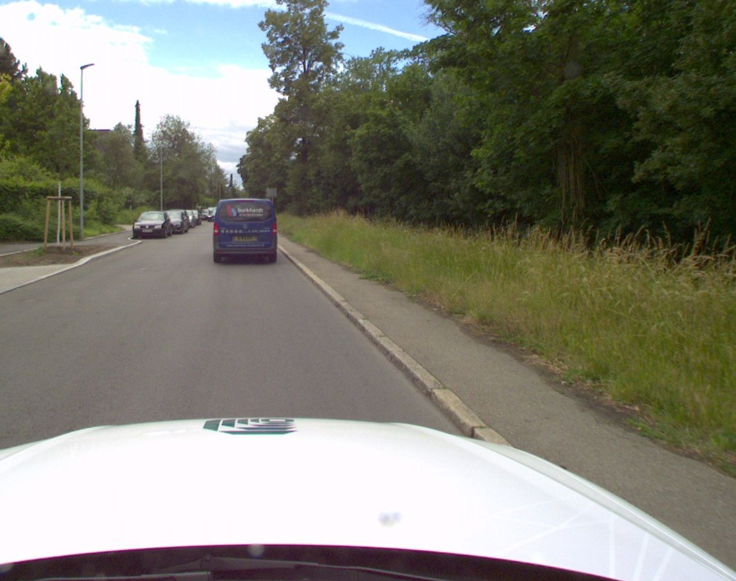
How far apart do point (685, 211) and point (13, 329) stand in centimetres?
1307

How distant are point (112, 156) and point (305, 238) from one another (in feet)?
106

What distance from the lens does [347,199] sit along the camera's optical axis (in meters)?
56.6

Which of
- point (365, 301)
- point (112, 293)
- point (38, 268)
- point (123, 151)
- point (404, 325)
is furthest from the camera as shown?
point (123, 151)

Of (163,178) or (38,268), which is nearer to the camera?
(38,268)

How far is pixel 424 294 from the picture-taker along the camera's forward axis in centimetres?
981

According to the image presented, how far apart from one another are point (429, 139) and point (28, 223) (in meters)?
18.1

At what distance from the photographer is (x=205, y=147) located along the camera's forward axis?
70.6 m

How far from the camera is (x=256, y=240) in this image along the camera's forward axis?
48.6 ft

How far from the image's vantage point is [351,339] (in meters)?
6.79

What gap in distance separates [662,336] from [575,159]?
11.0m

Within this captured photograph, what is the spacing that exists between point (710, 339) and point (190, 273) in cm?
1067

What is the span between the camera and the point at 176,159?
6272 cm

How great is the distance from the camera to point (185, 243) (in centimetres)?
2398

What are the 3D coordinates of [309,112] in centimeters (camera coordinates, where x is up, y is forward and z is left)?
(1400, 4316, 478)

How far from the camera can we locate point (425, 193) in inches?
1203

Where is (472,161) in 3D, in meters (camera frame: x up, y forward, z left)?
(5.42, 24.48, -4.14)

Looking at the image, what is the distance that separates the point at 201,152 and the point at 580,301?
71470mm

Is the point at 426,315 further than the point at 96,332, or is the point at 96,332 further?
the point at 426,315

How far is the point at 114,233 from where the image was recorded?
95.3 feet

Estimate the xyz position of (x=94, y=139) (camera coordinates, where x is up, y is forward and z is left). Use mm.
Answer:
(11653, 39813, 21873)

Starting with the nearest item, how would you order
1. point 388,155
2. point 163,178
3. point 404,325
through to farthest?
point 404,325 → point 388,155 → point 163,178
